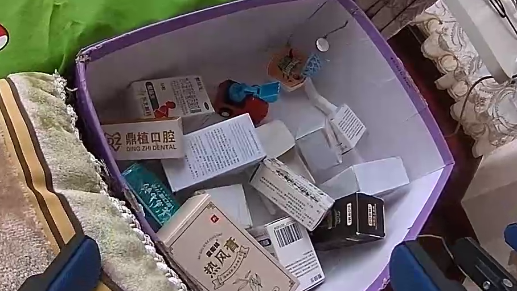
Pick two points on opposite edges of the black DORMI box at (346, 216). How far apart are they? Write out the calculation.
Real size ≈ 4.3 cm
Opposite edges: (342, 197), (352, 245)
Size in pixels = √((352 − 342)² + (245 − 197)²) = 49 px
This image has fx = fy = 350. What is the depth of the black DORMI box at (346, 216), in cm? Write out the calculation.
Depth = focal length × real size / size in pixels = 350 × 4.3 / 49 = 30.7 cm
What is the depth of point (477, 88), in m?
1.293
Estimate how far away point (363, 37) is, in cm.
37.6
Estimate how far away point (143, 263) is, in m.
0.128
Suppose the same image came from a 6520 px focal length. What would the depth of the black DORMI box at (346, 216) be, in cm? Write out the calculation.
Depth = focal length × real size / size in pixels = 6520 × 4.3 / 49 = 572.2 cm
